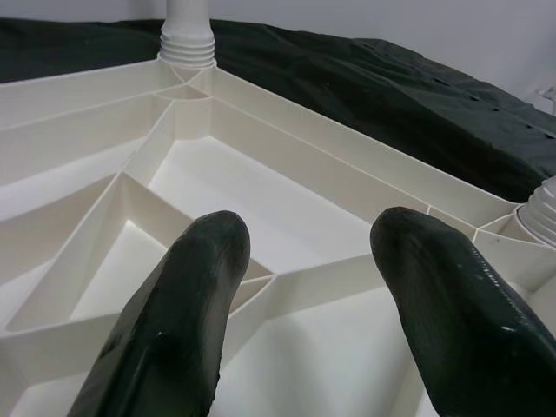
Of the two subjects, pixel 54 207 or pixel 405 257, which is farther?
pixel 54 207

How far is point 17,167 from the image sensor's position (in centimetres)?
18.7

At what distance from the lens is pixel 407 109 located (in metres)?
0.358

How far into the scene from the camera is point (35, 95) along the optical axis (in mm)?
206

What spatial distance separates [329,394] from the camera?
14.3cm

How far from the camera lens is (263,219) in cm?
22.1

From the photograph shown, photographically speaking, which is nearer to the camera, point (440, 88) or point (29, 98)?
point (29, 98)

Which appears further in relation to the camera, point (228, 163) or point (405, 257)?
point (228, 163)

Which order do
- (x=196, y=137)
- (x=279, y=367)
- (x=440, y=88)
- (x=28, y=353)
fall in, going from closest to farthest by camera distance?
(x=28, y=353) → (x=279, y=367) → (x=196, y=137) → (x=440, y=88)

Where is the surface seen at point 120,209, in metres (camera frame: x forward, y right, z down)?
(0.184, -0.087, 0.002)

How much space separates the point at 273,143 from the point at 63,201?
0.145m

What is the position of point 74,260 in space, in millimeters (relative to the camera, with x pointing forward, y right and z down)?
(145, -88, 22)

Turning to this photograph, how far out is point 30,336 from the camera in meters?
0.107

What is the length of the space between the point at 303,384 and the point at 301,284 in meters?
0.041

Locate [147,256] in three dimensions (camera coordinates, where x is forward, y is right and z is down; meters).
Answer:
(0.177, -0.070, 0.025)

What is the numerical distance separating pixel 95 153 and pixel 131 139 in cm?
3.0

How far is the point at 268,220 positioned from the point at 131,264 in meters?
0.084

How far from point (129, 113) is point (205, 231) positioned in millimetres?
195

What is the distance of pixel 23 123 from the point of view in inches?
7.33

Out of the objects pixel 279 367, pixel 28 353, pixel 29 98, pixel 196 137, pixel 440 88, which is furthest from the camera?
pixel 440 88

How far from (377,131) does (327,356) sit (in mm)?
241

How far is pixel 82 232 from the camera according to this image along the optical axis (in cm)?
15.0

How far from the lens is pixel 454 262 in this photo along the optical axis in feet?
0.220
